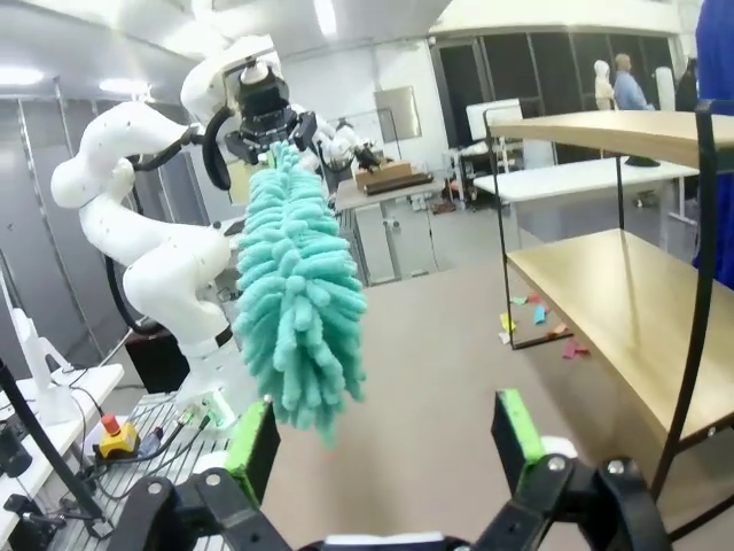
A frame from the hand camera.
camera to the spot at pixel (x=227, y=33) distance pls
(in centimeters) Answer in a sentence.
The z-distance from the camera to the spot at pixel (x=227, y=33) is 372.1cm.

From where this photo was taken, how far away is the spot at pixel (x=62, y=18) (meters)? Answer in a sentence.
Along the camera's viewing axis, the spot at pixel (x=62, y=18) is 2.001m out.

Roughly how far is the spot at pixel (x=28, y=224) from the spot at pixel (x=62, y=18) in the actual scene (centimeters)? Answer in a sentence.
The vector from the spot at pixel (x=28, y=224) to the spot at pixel (x=62, y=18) has a length of 191.6cm.

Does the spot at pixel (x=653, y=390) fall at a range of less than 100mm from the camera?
No

